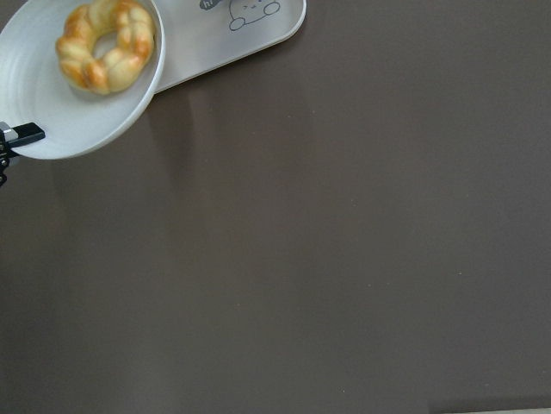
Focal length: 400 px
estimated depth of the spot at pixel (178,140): 460 millimeters
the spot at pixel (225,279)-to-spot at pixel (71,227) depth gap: 72 millimeters
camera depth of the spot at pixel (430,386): 371 millimeters
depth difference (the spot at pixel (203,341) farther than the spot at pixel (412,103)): 76 millimeters
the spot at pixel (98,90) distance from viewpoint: 356 millimeters
